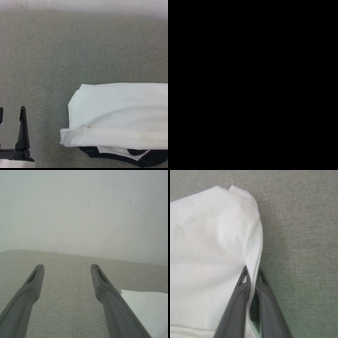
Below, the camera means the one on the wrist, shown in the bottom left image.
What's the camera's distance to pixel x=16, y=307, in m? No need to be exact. 0.06 meters.
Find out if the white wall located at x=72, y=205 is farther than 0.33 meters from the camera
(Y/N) Y
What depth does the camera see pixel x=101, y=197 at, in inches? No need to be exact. Estimated at 22 inches.
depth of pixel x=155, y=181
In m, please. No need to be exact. I'd estimate 0.54 meters.
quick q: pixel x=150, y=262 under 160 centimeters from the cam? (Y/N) Y
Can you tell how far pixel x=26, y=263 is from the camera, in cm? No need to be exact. I'd estimate 40 centimeters.
